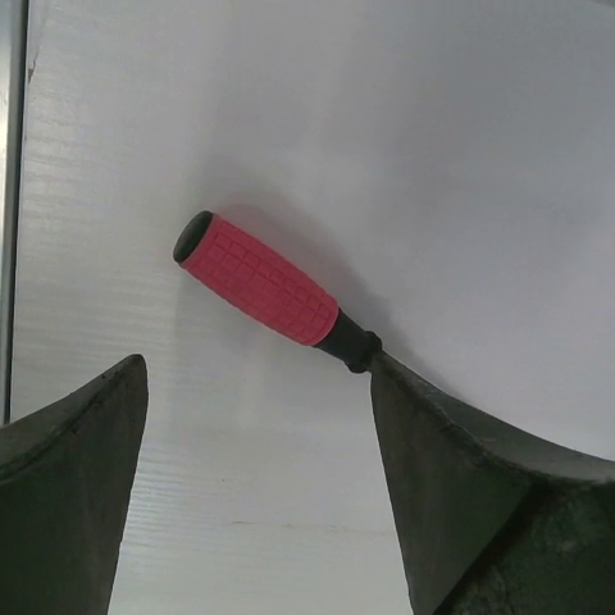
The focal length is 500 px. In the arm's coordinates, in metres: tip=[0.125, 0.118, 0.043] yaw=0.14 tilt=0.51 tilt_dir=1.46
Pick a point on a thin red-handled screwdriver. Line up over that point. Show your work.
Thin red-handled screwdriver: pixel (249, 274)
Where the gripper would land: (245, 324)
Error right in the picture ≈ 0.000 m
Error up in the picture ≈ 0.025 m
Picture right, in the arm's axes = (cos(yaw), sin(yaw)) = (cos(0.14), sin(0.14)) = (0.990, 0.140)
Picture up, in the arm's axes = (-sin(yaw), cos(yaw)) = (-0.140, 0.990)
Move = error right · picture right + error up · picture up = 0.000 · (0.990, 0.140) + 0.025 · (-0.140, 0.990) = (-0.004, 0.025) m
Goal = tip + move = (0.125, 0.118) + (-0.004, 0.025) = (0.121, 0.143) m
Length of the move = √((-0.004)² + 0.025²) = 0.025 m
Already lined up (within 0.02 m)? 0.025 ≥ 0.02, so no
